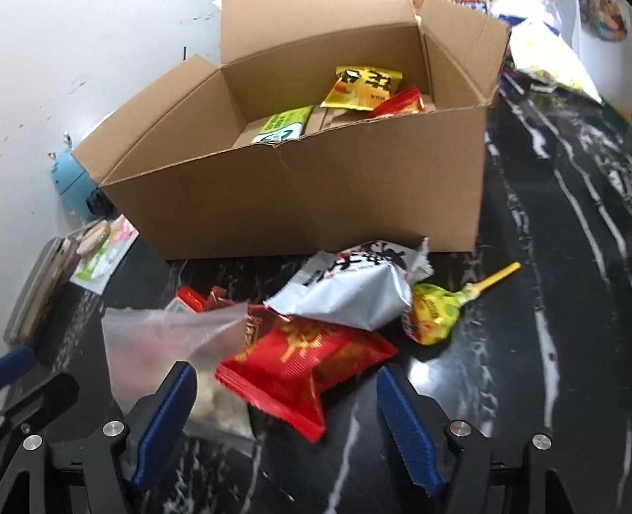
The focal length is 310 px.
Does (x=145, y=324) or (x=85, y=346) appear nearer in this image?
(x=145, y=324)

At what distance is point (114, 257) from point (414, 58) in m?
0.379

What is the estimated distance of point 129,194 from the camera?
166 mm

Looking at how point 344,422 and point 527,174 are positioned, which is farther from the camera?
point 527,174

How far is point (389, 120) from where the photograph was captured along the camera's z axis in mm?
107

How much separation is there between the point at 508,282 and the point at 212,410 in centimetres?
16.7

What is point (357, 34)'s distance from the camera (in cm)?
25.9

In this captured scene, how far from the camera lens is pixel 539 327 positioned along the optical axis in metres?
0.121

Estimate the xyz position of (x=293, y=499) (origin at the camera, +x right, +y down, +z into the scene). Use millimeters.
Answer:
(-7, 105, 103)

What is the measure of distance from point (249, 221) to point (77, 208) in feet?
1.022

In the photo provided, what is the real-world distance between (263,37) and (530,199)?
12.42 inches

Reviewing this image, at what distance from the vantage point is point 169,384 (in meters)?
0.087

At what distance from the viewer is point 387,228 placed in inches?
6.18

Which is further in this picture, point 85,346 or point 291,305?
point 85,346

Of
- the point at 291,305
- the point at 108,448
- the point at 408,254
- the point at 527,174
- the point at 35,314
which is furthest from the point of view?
the point at 35,314

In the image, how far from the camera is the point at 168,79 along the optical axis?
9.69 inches

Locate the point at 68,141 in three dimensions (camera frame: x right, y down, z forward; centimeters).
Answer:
(-30.6, -15.8, 27.2)

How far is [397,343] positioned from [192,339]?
9.6 cm

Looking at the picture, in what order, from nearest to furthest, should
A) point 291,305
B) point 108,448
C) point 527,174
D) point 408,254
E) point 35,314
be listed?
point 108,448 → point 291,305 → point 408,254 → point 527,174 → point 35,314

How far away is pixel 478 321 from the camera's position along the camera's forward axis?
0.135 m

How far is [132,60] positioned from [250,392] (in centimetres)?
63.5

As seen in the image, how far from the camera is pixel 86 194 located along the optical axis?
299 millimetres

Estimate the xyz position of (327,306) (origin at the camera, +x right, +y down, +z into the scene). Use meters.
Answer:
(0.004, 0.018, 0.112)
